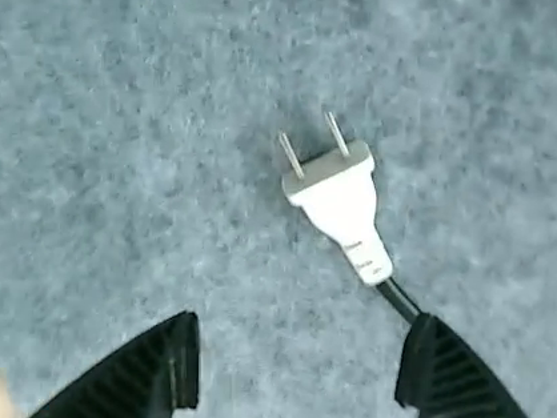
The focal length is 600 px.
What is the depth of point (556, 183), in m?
0.185
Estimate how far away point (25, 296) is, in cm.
19.3
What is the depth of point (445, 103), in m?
0.173
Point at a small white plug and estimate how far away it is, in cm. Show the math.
Location: (332, 185)
Edge pixels: (301, 207), (376, 194)
Span in pixels = sqrt((376 - 301)^2 + (207 - 194)^2) = 76 px
Real span ≈ 2.3 cm
Depth = focal length * real span / span in pixels = 600 * 2.3 / 76 = 18.2 cm
